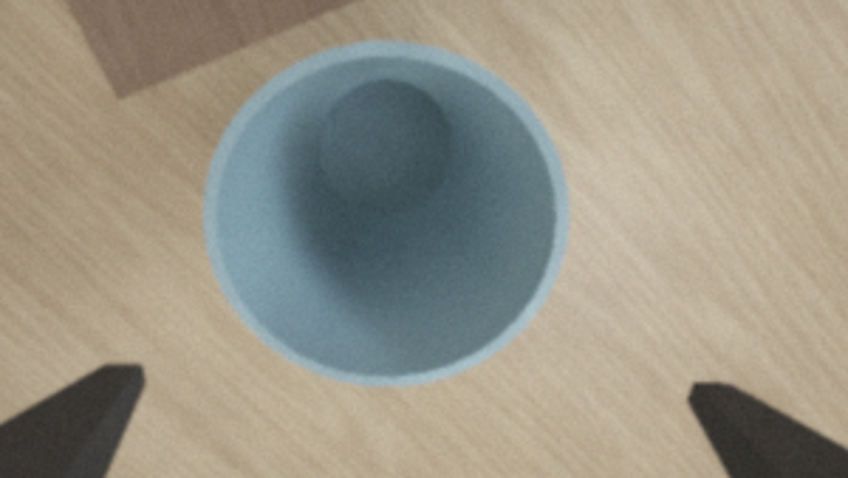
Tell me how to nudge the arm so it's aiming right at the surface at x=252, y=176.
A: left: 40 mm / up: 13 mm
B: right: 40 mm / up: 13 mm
A: left: 40 mm / up: 13 mm
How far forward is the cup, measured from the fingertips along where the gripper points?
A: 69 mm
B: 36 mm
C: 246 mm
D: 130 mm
D: 130 mm
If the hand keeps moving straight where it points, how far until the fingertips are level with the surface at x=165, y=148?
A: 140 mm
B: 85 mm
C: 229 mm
A: 140 mm
